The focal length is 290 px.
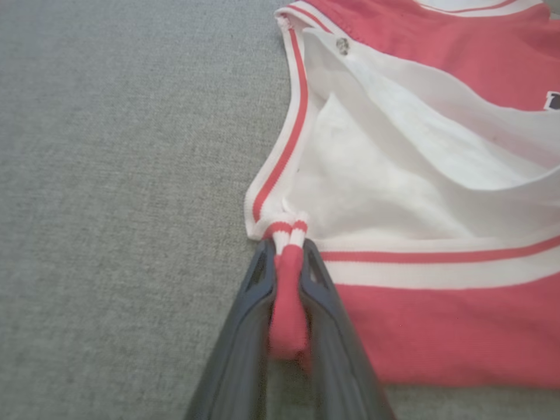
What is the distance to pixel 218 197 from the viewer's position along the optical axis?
0.352ft

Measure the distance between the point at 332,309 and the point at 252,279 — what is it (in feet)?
0.079

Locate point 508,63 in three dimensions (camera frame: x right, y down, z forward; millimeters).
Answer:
(136, -87, 158)

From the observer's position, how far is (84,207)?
0.339ft

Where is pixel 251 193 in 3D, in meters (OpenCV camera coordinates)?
(-0.011, -0.006, 0.107)

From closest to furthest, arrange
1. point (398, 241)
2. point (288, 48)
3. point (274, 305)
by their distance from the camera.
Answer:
point (274, 305) < point (398, 241) < point (288, 48)

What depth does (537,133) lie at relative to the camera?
0.374ft

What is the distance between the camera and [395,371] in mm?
80

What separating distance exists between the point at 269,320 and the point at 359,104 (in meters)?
0.091

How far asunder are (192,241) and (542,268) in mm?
122

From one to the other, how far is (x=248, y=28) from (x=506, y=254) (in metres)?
0.177

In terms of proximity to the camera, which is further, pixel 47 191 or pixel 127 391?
pixel 47 191

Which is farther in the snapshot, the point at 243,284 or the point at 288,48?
the point at 288,48

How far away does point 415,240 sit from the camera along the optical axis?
9.8 cm

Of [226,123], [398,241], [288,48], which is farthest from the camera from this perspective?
[288,48]

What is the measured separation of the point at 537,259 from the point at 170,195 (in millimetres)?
134

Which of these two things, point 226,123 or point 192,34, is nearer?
point 226,123

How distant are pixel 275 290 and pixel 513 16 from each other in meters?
0.250

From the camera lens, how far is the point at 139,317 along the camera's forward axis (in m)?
0.088

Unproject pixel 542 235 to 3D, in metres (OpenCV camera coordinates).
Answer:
(0.095, 0.009, 0.098)

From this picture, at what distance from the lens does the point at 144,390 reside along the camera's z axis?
8.1 cm

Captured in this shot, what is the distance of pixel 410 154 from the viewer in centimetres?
10.5

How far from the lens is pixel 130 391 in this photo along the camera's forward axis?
0.081 meters
